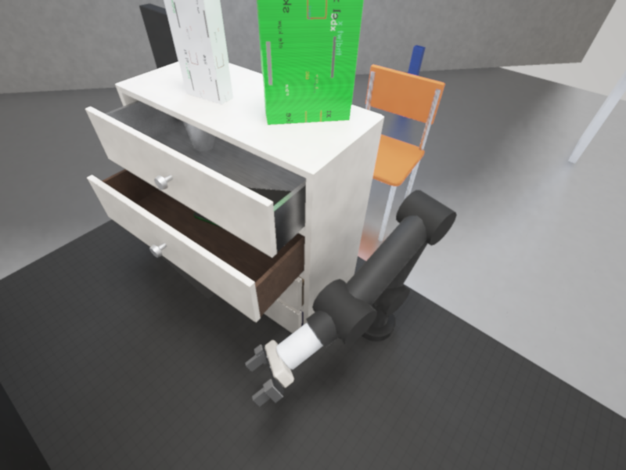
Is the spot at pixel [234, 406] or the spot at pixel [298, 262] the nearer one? The spot at pixel [298, 262] is closest.
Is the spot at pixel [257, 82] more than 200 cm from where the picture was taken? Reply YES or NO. NO.
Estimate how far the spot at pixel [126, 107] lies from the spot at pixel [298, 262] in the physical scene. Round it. That's roughly 51 cm.
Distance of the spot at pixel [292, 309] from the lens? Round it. I'd say 86 cm.
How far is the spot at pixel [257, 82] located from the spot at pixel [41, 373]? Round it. roughly 90 cm
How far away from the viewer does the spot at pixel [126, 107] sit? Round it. The spot at pixel [126, 107] sits about 75 cm away.
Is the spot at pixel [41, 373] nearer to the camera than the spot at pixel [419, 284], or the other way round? Closer: the spot at pixel [41, 373]
